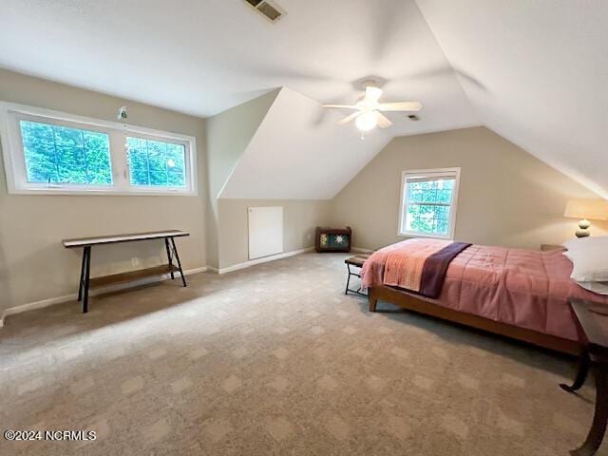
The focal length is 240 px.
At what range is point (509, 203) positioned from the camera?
12.6ft

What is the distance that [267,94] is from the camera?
289cm

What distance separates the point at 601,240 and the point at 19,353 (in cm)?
494

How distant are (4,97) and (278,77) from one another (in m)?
2.68

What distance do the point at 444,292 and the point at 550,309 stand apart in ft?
2.31

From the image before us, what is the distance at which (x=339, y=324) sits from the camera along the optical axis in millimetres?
2410

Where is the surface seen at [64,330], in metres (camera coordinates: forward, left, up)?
(2.24, 2.24, -0.95)

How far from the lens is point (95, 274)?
2.94 meters

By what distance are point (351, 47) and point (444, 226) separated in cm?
373

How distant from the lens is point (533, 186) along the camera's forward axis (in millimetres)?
3656

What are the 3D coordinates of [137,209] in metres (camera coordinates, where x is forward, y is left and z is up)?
(3.25, 2.26, 0.25)

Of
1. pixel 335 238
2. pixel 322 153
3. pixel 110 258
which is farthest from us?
pixel 335 238

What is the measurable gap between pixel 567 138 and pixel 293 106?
273 cm

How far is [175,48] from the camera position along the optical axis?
197 cm

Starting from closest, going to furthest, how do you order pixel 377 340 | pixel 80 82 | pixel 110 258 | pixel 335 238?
pixel 377 340 → pixel 80 82 → pixel 110 258 → pixel 335 238

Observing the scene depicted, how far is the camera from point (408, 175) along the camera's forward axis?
4793 mm

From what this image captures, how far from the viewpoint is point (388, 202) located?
5105 millimetres

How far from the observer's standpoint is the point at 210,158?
3.81 meters

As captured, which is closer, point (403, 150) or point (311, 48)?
point (311, 48)

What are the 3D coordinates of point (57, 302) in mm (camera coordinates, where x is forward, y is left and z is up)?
(2746, 2830, -856)

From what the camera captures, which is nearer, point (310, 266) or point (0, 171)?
point (0, 171)

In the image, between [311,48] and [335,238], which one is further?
[335,238]

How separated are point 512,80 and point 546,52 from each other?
1.98 feet
